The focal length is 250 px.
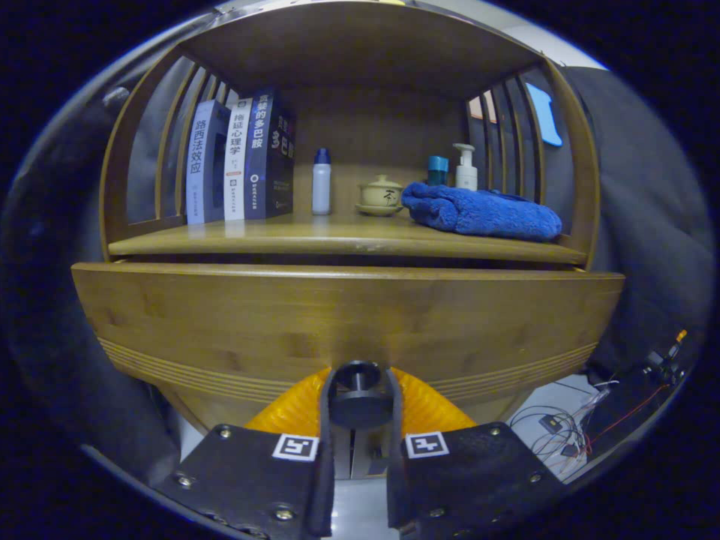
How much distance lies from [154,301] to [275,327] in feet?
0.343

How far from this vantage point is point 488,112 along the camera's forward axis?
1.261ft

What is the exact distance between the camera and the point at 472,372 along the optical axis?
165 mm

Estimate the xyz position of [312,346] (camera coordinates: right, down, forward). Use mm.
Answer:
(-31, 56, 150)

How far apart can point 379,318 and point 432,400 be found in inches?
2.58

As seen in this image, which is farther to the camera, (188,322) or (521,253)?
(521,253)

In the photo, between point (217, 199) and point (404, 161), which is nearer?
point (217, 199)

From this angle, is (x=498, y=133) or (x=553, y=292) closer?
(x=553, y=292)

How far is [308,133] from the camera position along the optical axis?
434mm

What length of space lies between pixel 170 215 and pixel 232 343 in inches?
10.63

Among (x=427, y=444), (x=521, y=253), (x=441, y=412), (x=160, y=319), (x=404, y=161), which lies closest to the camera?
(x=427, y=444)

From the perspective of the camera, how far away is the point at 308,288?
0.460 feet

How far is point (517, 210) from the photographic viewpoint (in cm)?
19.8

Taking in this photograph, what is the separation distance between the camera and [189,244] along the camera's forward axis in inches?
6.00

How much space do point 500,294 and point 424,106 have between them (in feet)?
1.731

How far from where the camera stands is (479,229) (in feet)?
0.662

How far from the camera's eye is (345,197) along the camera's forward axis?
0.482 metres

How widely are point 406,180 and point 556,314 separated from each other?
0.417 m

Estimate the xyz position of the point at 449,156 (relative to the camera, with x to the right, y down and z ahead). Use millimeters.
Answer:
(197, -291, 465)

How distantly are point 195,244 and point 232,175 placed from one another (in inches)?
8.40

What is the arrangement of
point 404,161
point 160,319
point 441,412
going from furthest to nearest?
point 404,161 → point 160,319 → point 441,412

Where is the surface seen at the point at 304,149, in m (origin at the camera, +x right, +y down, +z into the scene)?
(-0.114, -0.288, 0.445)

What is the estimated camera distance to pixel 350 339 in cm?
15.0
